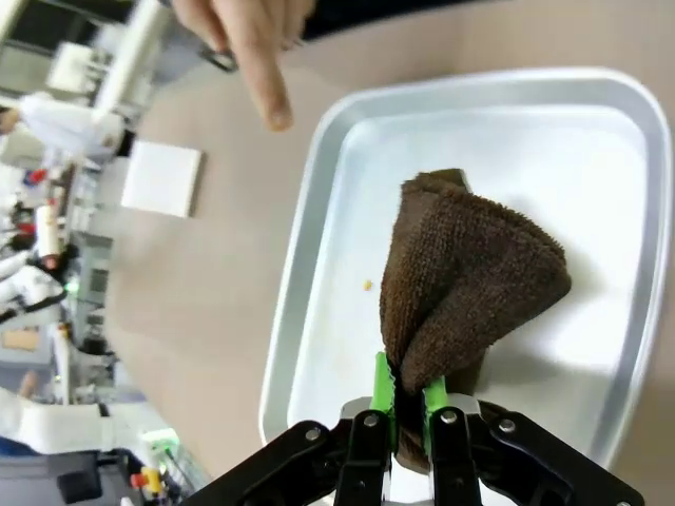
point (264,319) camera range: 408 mm.
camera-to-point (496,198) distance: 247 mm.
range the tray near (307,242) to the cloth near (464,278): 245 mm.
